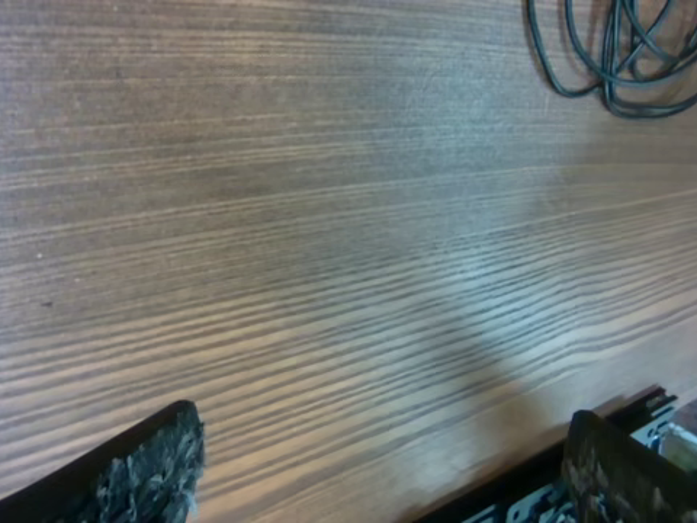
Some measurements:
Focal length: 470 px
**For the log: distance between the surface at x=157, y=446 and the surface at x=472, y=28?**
Looks like 219 mm.

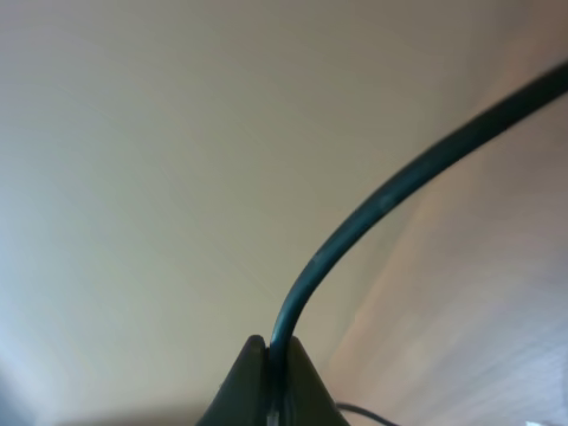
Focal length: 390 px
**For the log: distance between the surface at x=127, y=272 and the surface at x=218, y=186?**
Looks like 235 mm.

